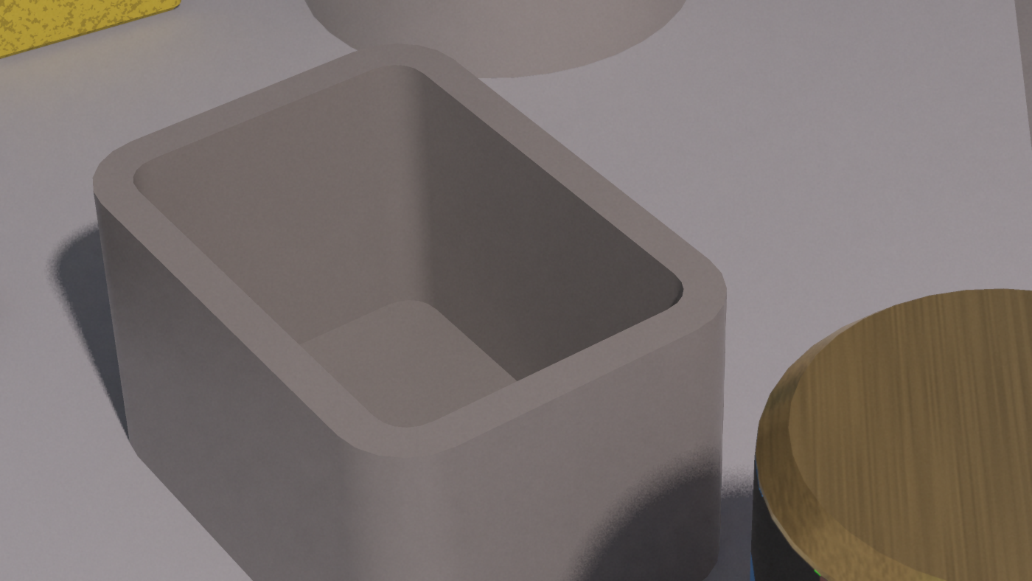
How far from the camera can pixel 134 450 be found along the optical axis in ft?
1.77

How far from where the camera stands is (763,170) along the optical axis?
0.61 m

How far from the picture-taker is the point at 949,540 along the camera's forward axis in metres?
0.34

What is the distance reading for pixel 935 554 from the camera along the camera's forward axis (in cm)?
33.9

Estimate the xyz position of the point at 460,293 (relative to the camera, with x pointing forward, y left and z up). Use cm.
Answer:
(55.6, 1.1, -0.1)

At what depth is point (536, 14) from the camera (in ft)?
2.06

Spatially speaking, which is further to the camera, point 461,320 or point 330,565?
point 461,320

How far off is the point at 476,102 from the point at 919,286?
0.11m

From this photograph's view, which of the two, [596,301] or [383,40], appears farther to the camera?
[383,40]

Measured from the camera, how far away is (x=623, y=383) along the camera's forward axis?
46.7 centimetres

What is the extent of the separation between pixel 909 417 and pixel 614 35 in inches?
11.51

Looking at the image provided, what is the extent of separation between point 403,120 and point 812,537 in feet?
0.71

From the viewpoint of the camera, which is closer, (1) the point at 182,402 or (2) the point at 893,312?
(2) the point at 893,312

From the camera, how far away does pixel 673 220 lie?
59.4 cm

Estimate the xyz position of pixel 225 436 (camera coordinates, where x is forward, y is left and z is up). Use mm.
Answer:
(496, 51, -25)

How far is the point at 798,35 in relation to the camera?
64.8cm

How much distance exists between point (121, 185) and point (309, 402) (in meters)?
0.07

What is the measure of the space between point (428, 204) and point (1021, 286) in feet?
0.40

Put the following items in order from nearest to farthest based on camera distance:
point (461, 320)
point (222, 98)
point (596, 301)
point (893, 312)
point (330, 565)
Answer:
point (893, 312) < point (330, 565) < point (596, 301) < point (461, 320) < point (222, 98)

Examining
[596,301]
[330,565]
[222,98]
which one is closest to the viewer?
[330,565]

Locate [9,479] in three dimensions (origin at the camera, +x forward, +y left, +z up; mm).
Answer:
(536, 95, -36)

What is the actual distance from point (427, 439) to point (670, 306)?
0.193ft

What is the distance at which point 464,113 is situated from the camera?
20.68 inches
